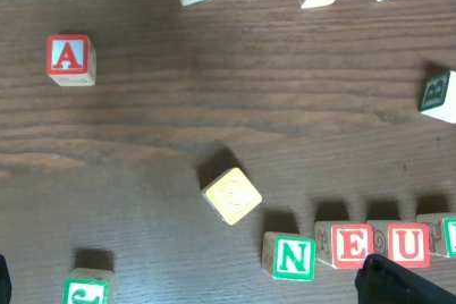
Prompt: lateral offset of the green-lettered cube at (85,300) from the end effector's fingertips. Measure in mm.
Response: 64 left

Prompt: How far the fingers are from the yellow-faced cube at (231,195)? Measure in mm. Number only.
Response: 169

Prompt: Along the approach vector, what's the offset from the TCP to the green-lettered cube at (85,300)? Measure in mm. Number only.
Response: 106

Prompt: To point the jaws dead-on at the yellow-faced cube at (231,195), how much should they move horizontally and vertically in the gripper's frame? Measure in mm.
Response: 36 right, 74 down

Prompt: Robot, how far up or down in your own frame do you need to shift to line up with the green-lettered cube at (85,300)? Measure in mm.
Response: 131 down

